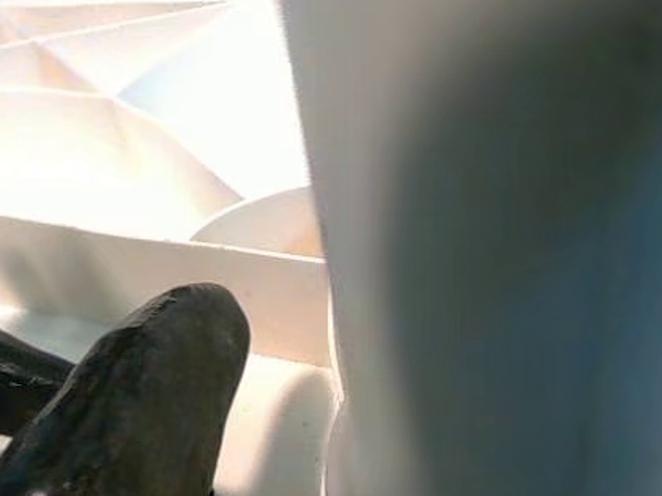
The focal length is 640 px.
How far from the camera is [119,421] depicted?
6.6cm

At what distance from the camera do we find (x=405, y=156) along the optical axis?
51mm

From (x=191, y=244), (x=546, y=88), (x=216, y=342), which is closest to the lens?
(x=546, y=88)

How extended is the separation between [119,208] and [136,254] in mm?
64

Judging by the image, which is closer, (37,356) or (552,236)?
(552,236)

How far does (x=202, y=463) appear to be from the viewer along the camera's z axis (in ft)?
0.241

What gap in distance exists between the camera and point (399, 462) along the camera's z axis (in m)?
0.062

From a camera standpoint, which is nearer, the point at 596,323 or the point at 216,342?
the point at 596,323

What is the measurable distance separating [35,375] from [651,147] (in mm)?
100

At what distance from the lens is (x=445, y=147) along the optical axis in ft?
0.161

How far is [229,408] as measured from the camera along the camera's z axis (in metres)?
0.086

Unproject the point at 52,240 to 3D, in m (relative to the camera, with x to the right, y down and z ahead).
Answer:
(-0.062, -0.002, 0.148)

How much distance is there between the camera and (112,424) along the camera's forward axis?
66mm

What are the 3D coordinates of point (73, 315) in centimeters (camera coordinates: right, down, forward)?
(-6.2, 1.6, 16.0)

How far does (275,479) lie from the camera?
11.5 cm

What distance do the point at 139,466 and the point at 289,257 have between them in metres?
0.061

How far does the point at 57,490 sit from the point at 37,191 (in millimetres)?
170

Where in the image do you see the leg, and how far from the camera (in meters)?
[554, 199], 0.048 meters
